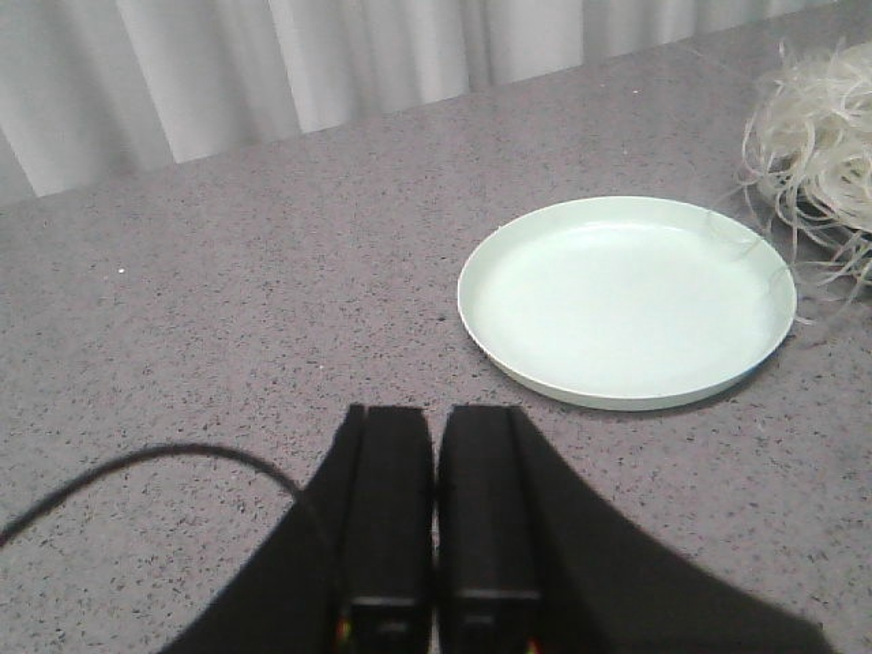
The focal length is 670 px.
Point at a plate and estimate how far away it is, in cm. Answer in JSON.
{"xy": [613, 303], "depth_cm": 40.2}
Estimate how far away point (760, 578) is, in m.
0.265
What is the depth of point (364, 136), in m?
0.659
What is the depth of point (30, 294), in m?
0.511
